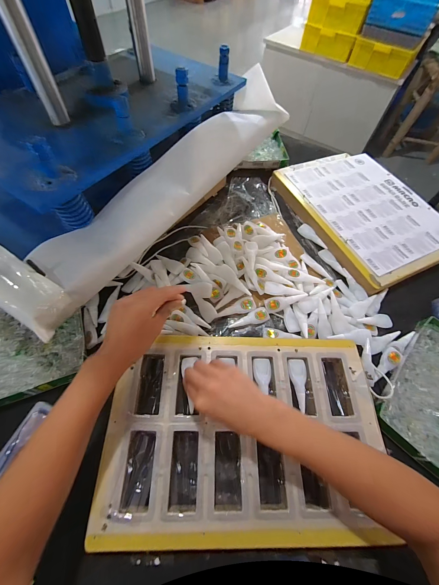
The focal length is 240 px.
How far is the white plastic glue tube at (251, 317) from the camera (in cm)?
48.8
